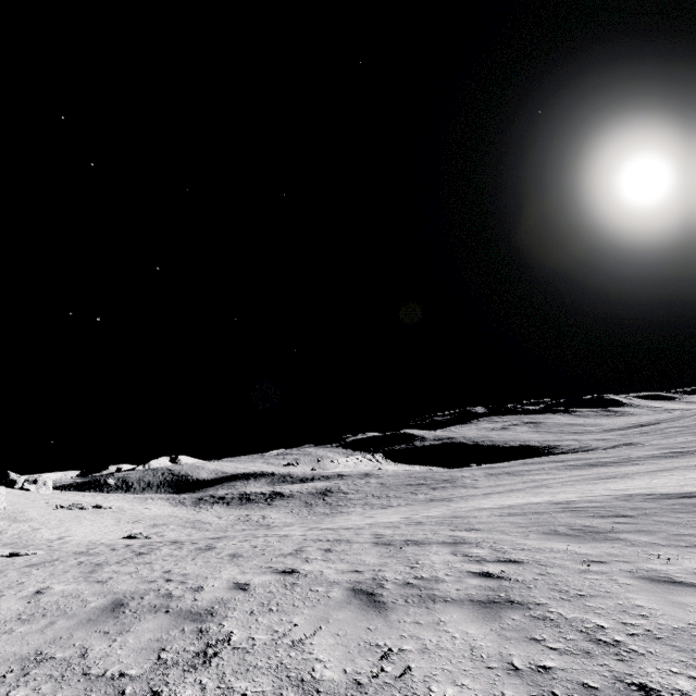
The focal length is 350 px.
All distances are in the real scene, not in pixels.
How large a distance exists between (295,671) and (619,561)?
5.63 metres

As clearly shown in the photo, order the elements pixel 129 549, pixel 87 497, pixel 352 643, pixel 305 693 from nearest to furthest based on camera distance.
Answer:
pixel 305 693
pixel 352 643
pixel 129 549
pixel 87 497

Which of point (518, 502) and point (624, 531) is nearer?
point (624, 531)

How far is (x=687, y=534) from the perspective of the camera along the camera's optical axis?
7.19m

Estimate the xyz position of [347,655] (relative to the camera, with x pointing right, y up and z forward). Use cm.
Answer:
(-1, -316, 358)

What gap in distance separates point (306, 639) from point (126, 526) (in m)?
37.4

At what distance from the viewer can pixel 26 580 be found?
26.6 feet

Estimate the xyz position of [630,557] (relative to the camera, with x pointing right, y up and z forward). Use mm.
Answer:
(4910, -3642, 6055)

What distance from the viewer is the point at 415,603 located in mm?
4727

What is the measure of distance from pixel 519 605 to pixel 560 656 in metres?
1.21

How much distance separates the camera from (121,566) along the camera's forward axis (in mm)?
9188

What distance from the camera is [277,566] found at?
295 inches

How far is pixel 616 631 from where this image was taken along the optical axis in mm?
3510

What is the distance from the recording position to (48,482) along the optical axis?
181 feet

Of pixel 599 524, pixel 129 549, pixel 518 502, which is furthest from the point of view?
pixel 518 502

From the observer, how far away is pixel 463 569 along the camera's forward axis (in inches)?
235

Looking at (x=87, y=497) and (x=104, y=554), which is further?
(x=87, y=497)

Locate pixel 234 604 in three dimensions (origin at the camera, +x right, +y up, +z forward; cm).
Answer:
(-172, -388, 528)

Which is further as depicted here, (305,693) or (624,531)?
(624,531)

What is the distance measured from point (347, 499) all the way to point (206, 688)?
4809 centimetres

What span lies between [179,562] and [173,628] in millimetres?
5129

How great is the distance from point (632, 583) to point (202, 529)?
120 feet

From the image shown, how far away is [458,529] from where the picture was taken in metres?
10.5
